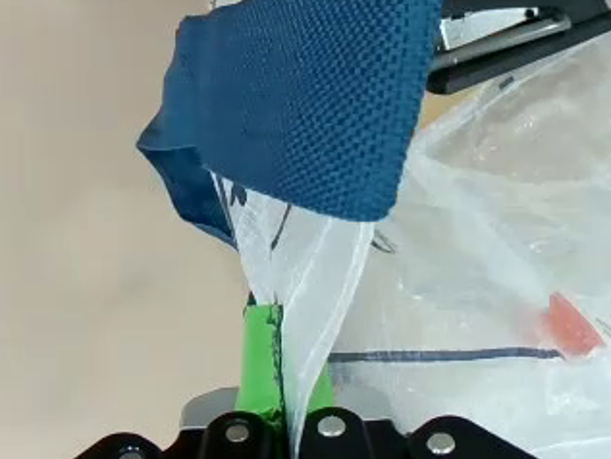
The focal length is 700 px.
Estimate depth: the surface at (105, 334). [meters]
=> That's 0.405 m.
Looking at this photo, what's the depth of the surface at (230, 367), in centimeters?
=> Approximately 43.3 cm.
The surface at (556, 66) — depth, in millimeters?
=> Maybe 343 mm.
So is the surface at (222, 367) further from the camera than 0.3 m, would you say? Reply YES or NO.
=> YES
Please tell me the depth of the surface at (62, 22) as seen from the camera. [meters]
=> Depth: 0.328 m.
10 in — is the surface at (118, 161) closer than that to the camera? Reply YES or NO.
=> NO
